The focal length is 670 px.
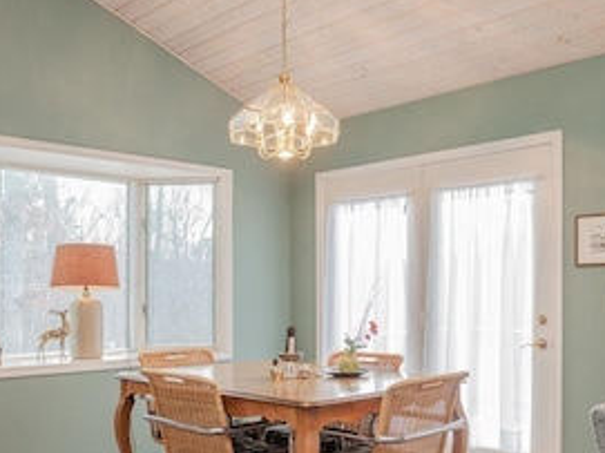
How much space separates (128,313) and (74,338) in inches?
22.0

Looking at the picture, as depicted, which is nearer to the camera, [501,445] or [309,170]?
[501,445]

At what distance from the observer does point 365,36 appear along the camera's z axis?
3.93 metres

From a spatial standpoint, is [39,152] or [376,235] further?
[376,235]

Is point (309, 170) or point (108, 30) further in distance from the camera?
point (309, 170)

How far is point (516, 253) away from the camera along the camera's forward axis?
3.97m

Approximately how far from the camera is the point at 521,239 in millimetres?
3954

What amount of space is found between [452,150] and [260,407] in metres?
2.35

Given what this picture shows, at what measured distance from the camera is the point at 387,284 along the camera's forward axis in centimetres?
461

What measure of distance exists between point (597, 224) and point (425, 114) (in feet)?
4.32

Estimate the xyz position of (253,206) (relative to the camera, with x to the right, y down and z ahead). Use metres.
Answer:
(-0.37, -0.13, 4.92)

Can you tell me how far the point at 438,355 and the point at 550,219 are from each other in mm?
1105

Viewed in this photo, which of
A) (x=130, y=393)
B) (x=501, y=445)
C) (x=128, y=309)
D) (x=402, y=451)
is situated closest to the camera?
(x=402, y=451)

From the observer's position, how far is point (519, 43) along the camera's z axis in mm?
3703

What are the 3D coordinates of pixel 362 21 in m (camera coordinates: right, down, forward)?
(0.32, -1.09, 3.78)

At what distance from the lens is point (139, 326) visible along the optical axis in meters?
4.54

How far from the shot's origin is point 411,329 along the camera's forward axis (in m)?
4.45

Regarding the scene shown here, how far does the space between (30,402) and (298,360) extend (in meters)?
1.67

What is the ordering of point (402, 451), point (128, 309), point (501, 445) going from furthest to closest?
point (128, 309), point (501, 445), point (402, 451)

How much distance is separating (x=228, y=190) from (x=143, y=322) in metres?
1.10

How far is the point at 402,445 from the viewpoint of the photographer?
8.12ft

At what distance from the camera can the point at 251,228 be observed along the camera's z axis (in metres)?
4.88

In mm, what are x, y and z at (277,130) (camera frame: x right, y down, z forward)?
(-107, -387, 2851)
